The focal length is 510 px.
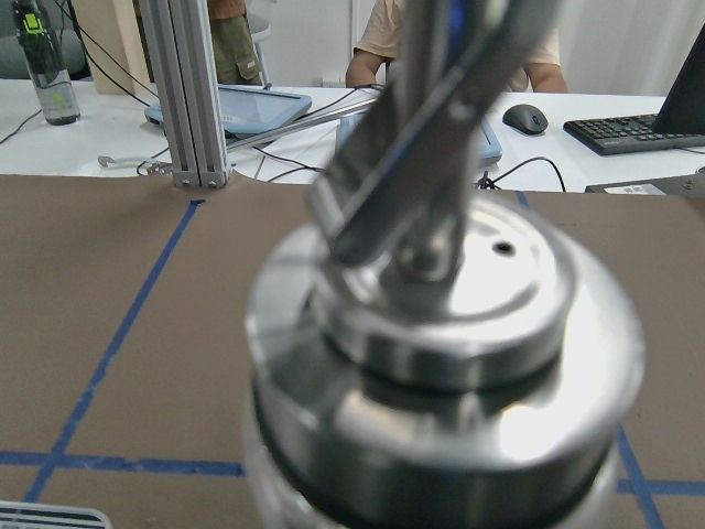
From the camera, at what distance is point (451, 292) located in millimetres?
139

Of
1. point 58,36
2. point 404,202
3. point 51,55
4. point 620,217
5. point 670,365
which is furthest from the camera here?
point 58,36

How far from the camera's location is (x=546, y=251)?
14.9cm

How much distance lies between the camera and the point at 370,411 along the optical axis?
13.4 centimetres

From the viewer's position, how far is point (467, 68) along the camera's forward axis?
0.10m

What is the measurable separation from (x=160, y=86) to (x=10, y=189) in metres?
0.25

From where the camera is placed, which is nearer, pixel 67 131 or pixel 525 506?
pixel 525 506

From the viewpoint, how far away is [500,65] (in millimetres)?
104

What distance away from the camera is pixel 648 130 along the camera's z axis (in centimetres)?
102.7

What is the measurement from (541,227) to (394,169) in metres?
0.06

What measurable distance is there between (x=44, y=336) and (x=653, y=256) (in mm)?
598

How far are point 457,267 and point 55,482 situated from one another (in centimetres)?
32.4

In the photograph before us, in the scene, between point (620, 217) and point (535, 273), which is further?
point (620, 217)

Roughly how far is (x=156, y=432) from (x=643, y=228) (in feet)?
1.80

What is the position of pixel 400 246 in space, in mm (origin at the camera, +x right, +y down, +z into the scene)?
(12, -4, 136)

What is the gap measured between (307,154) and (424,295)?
0.84 m

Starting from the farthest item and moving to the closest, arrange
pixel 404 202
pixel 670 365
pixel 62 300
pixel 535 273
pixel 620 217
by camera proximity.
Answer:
pixel 620 217, pixel 62 300, pixel 670 365, pixel 535 273, pixel 404 202

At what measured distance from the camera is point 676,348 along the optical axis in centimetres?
43.5

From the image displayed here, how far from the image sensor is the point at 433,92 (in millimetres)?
110

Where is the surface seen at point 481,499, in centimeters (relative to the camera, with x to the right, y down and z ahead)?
(3.3, 6.0, 13.0)

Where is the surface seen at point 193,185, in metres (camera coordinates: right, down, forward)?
(-0.199, -0.095, 0.630)

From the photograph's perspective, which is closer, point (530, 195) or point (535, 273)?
point (535, 273)

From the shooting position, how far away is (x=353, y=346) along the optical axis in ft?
0.46
